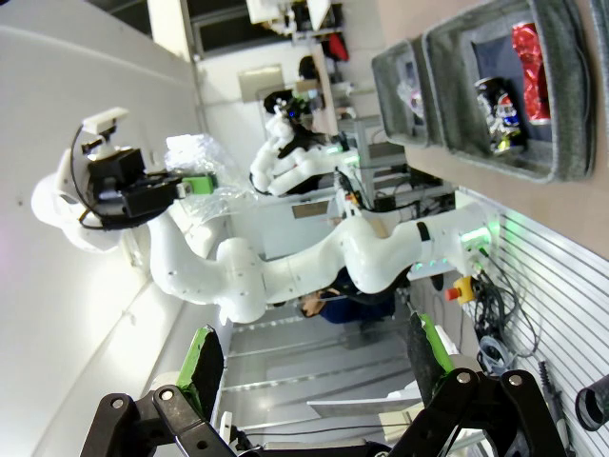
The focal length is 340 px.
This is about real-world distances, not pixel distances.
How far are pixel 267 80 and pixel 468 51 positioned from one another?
16.970 ft

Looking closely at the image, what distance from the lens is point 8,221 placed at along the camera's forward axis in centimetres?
136.0

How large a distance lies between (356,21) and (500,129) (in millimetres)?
4038

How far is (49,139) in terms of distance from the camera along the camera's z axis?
1769mm

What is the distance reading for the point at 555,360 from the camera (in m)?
0.59

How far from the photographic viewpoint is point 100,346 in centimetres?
194.7

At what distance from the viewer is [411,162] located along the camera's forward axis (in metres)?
0.96

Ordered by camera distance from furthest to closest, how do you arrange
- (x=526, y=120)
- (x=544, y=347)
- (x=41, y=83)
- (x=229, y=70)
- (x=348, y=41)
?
1. (x=229, y=70)
2. (x=348, y=41)
3. (x=41, y=83)
4. (x=544, y=347)
5. (x=526, y=120)

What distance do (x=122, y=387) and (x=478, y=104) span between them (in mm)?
2508

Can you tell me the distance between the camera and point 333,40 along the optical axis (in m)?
4.16

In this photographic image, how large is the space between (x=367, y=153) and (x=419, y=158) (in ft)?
4.36

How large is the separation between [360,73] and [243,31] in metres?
2.19

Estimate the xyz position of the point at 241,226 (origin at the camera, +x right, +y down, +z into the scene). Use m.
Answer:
(-0.913, -0.177, 5.183)

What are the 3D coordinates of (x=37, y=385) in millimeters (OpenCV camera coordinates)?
(-1365, 759, 1306)

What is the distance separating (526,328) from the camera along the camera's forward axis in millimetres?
706

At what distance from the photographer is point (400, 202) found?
95.05 inches

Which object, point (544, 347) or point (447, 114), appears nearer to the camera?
point (447, 114)

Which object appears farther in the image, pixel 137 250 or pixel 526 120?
pixel 137 250

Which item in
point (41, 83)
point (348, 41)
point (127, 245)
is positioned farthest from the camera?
point (348, 41)

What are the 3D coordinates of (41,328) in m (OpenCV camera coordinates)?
(-1.408, 0.491, 1.463)

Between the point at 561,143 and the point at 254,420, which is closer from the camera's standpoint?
the point at 561,143

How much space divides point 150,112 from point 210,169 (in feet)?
11.67

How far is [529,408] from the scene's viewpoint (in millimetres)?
74
